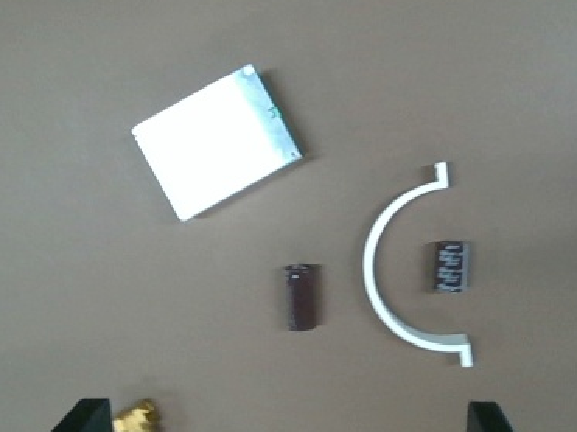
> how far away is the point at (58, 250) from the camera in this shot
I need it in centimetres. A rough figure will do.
About 63 cm.
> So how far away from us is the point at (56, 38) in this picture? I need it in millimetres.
About 613 mm.
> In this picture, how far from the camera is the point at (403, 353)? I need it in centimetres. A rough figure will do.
About 60 cm.
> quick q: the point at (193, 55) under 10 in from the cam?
No.
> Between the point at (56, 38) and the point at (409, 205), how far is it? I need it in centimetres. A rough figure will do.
About 39 cm.
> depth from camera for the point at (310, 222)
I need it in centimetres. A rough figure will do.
About 60 cm.
